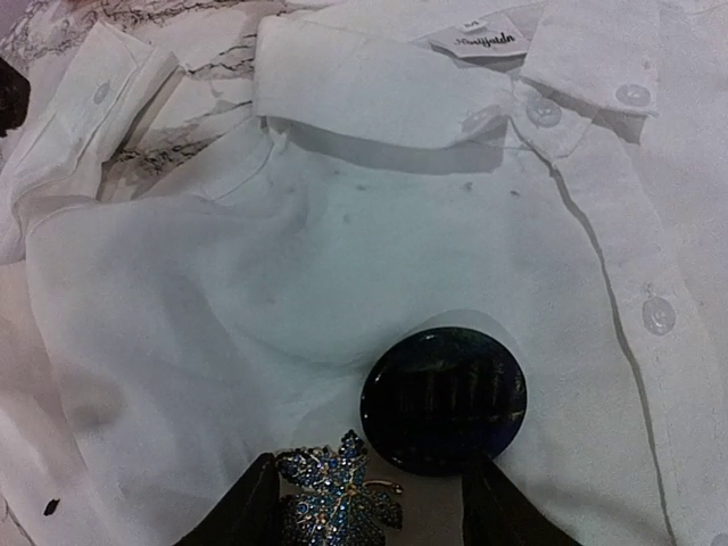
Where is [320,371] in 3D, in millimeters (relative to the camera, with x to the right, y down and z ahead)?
(-13, 28, 105)

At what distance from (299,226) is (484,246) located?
0.056m

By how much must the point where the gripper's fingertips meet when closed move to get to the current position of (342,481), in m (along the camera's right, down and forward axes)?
(-0.007, 0.005, 0.002)

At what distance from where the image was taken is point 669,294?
90mm

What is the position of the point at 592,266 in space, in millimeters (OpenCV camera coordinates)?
(63, -1, 96)

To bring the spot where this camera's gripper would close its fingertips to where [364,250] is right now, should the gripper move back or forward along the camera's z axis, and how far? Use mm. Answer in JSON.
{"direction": "forward", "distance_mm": 18}

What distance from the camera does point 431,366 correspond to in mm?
95

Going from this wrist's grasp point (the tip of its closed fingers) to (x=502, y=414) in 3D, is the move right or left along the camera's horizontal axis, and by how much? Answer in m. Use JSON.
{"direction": "right", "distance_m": 0.033}

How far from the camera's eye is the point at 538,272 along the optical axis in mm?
99

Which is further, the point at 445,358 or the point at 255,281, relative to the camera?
the point at 255,281

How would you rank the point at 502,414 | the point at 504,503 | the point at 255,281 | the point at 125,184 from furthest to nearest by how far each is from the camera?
the point at 125,184, the point at 255,281, the point at 502,414, the point at 504,503

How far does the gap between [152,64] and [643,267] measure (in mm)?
207

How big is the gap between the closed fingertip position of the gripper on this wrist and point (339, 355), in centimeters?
3.3

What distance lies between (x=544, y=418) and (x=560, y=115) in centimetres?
9.2

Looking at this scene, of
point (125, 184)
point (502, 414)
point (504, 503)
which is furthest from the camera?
point (125, 184)

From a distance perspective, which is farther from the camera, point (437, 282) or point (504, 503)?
point (437, 282)

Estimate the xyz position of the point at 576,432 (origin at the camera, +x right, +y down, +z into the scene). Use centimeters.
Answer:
(5.7, 4.4, 8.8)

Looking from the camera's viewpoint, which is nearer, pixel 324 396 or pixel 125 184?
pixel 324 396

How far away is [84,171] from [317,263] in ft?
0.412

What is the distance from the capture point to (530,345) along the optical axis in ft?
0.314

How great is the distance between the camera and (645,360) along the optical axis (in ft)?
0.288

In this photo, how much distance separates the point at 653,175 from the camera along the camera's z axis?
98 mm

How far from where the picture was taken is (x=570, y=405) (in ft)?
0.295

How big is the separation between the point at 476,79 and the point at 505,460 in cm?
11.8

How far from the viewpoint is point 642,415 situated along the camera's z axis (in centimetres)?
8.5

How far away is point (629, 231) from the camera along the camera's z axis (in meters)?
0.096

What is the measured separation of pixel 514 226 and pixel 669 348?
60 mm
